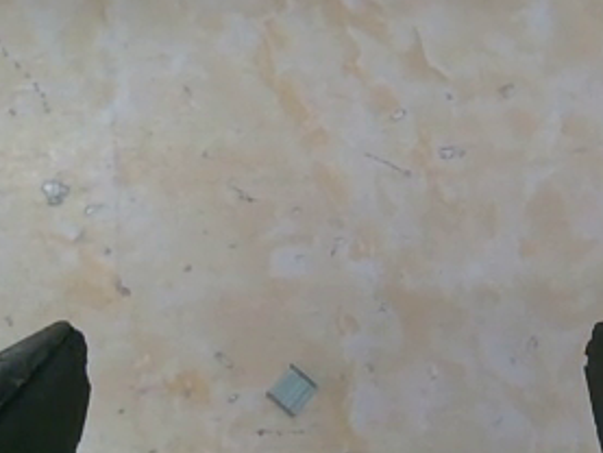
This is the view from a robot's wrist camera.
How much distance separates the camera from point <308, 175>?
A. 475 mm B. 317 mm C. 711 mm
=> B. 317 mm
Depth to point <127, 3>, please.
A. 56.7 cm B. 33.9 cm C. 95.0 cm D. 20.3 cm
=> B. 33.9 cm
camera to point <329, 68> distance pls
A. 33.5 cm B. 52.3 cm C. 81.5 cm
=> A. 33.5 cm
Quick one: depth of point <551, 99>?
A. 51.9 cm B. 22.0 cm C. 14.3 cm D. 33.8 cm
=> D. 33.8 cm
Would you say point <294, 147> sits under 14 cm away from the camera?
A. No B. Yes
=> A. No
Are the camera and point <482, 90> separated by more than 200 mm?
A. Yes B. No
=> A. Yes
